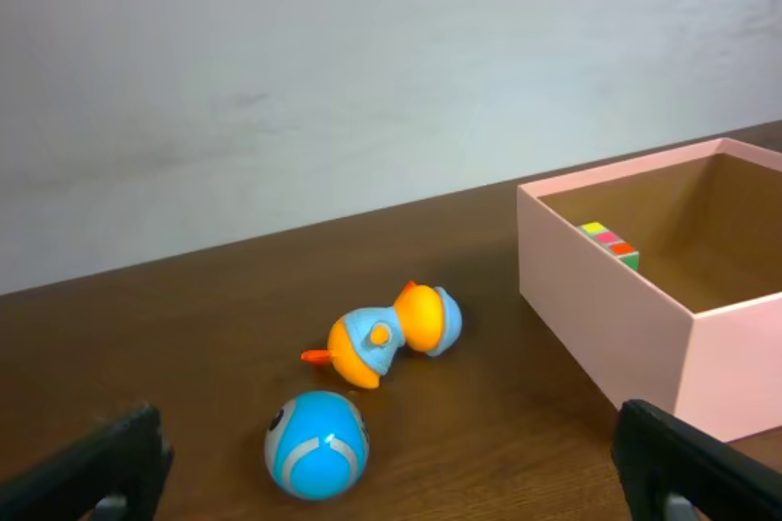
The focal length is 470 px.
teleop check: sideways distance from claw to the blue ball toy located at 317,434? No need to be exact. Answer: 40 millimetres to the left.
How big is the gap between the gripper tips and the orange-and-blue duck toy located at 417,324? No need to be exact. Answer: About 252 millimetres.
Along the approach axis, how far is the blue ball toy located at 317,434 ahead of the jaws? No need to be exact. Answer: About 113 millimetres.
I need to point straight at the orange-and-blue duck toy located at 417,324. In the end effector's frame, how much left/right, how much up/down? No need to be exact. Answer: 17 millimetres to the right; 122 millimetres down.
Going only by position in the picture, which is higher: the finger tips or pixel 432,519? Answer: The finger tips.
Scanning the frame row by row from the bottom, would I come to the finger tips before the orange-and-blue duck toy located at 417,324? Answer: Yes.
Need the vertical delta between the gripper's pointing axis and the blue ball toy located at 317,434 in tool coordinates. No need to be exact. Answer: 121 millimetres down.
